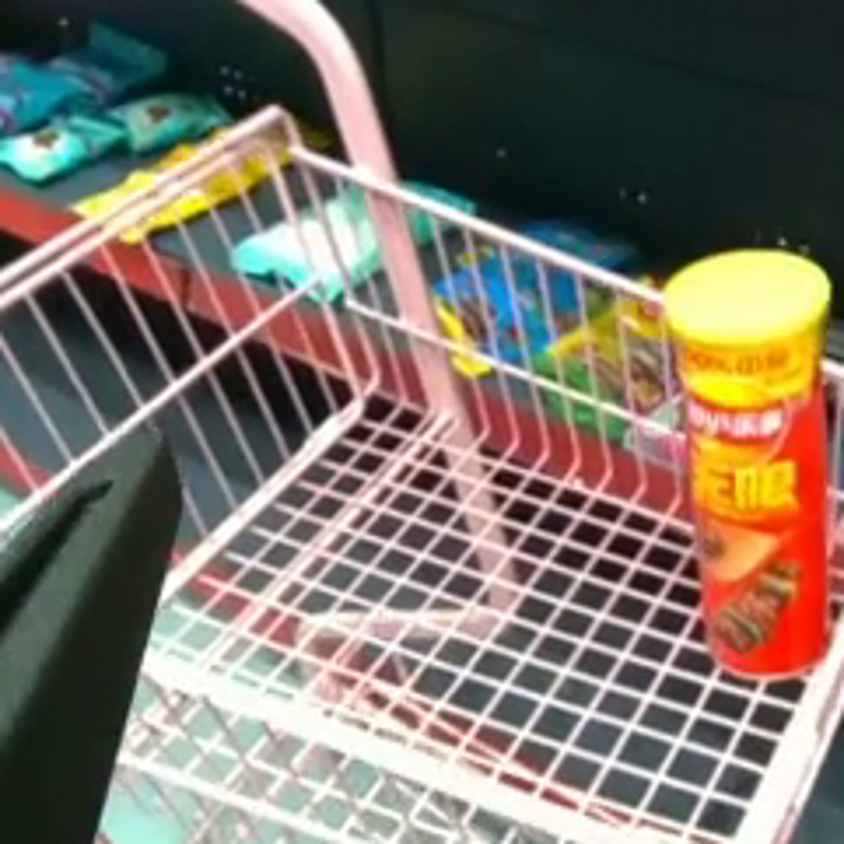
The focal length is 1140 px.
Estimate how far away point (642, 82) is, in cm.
99.9
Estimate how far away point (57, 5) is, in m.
1.373
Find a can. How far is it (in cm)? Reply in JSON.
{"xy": [758, 457], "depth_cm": 49.4}
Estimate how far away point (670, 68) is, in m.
0.976
